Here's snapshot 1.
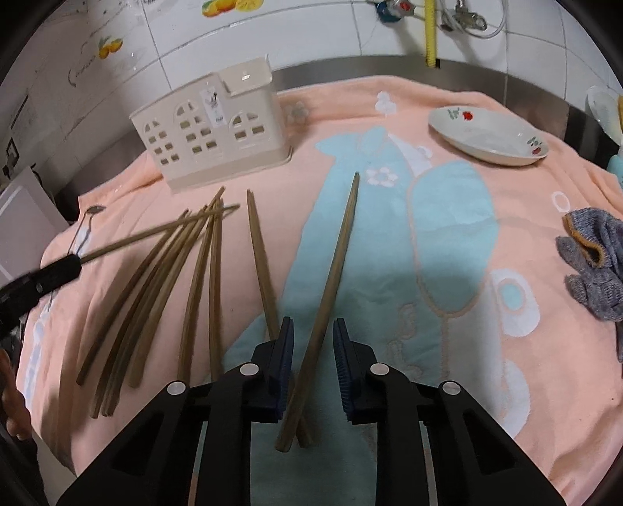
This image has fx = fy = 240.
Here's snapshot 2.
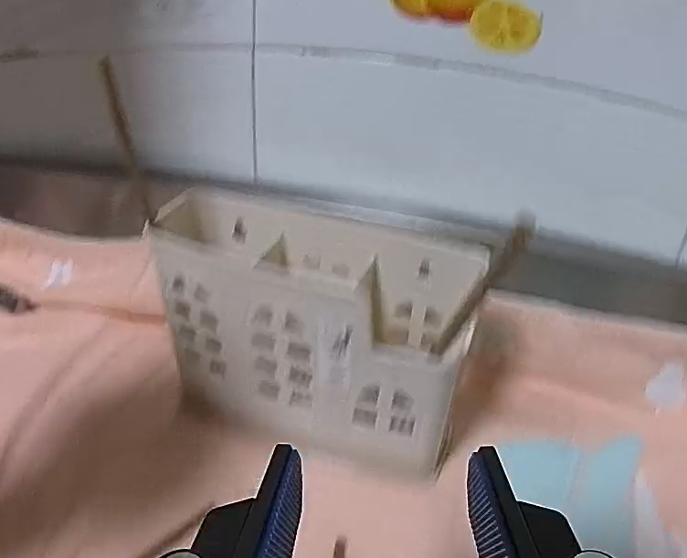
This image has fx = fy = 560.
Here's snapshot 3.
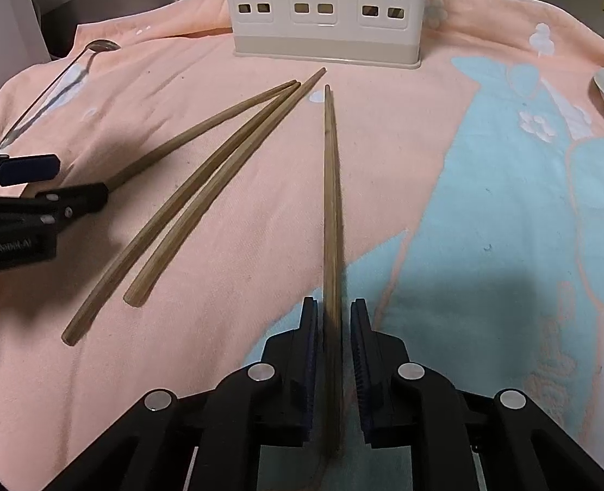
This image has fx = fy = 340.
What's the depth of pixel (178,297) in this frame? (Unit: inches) 5.6 inches
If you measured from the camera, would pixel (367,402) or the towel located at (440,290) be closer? pixel (367,402)
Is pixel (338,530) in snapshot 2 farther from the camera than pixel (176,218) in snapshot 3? yes
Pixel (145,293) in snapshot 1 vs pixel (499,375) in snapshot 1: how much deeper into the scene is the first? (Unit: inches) 3.5 inches
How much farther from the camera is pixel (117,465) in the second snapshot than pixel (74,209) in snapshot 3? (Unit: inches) 7.4 inches
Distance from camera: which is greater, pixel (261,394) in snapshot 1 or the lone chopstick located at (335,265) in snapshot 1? the lone chopstick located at (335,265) in snapshot 1
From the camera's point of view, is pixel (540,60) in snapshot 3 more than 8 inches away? yes
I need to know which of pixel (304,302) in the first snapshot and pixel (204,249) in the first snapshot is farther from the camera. pixel (204,249) in the first snapshot
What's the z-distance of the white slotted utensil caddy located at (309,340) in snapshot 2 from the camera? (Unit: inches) 11.8 inches
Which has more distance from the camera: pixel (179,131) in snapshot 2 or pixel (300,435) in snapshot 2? pixel (179,131) in snapshot 2
